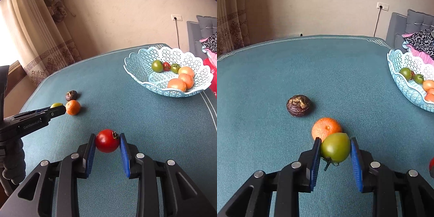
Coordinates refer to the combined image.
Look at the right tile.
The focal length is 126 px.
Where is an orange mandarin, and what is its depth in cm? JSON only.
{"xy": [324, 128], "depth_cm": 15.6}
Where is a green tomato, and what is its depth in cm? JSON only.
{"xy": [335, 147], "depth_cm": 10.3}
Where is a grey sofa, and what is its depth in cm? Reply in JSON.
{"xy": [417, 23], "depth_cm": 104.3}
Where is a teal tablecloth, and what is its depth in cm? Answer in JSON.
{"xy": [254, 78], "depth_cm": 24.3}
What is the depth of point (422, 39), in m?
1.058
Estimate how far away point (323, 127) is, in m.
0.157
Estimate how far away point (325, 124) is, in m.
0.159
